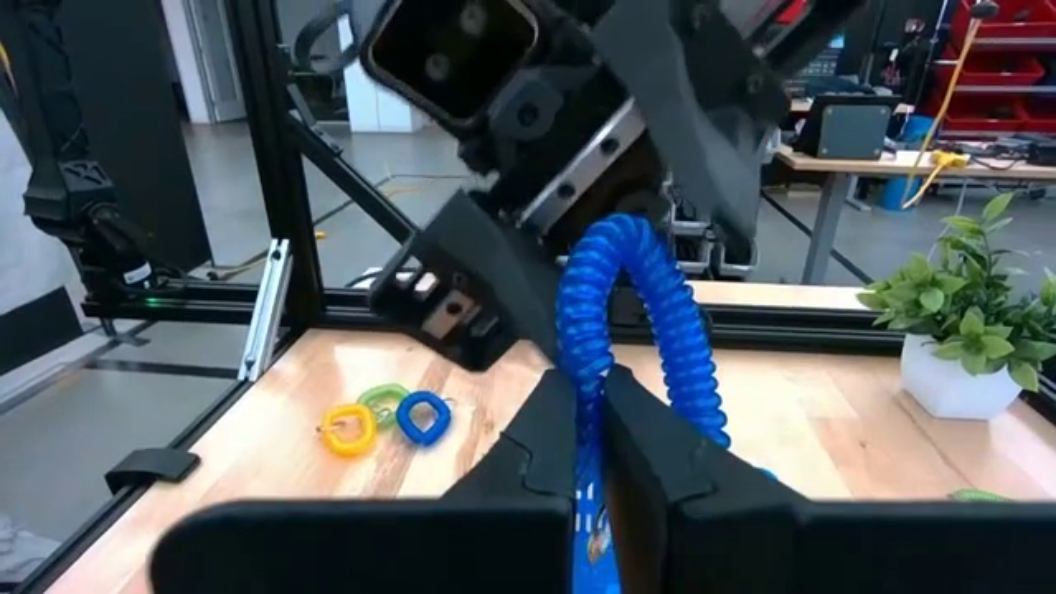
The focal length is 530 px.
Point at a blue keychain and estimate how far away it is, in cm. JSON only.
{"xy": [423, 438], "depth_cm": 42.6}
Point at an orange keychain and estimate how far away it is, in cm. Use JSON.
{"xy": [350, 411], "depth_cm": 44.9}
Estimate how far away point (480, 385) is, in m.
0.504
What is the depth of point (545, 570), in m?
0.035
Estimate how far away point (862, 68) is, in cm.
411.7
